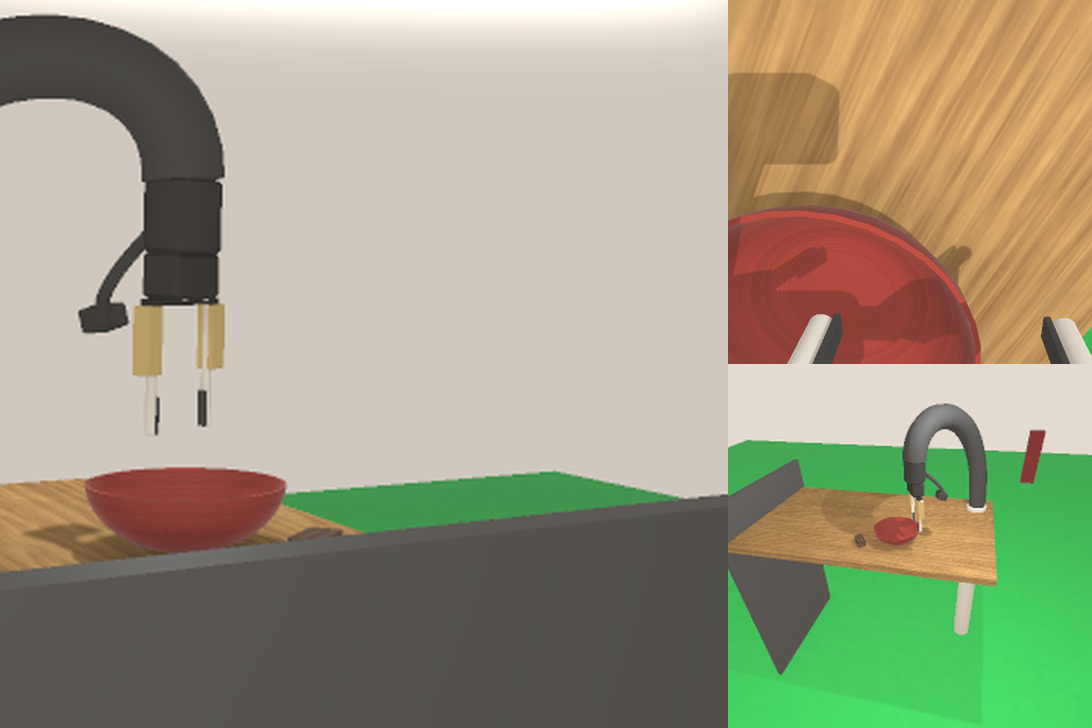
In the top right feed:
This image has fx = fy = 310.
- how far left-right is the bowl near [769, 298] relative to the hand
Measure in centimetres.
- Left by 11.9 centimetres.
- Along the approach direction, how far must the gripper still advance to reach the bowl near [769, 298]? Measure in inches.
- Around 3.2 inches.
